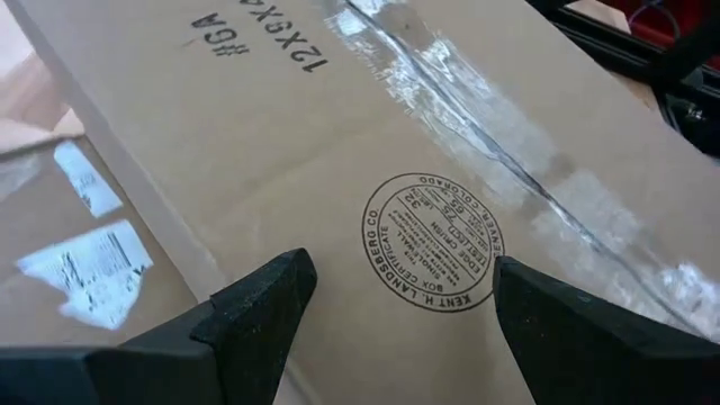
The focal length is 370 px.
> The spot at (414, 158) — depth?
0.147 meters
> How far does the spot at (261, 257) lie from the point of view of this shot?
0.114 meters
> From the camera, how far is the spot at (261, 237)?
0.117 meters
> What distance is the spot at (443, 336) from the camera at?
0.119 meters
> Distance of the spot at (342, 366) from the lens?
0.108 meters
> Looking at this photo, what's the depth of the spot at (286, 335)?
0.093 meters
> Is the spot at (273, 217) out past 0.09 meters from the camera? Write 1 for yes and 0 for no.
1
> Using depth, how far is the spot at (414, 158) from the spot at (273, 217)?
0.061 meters
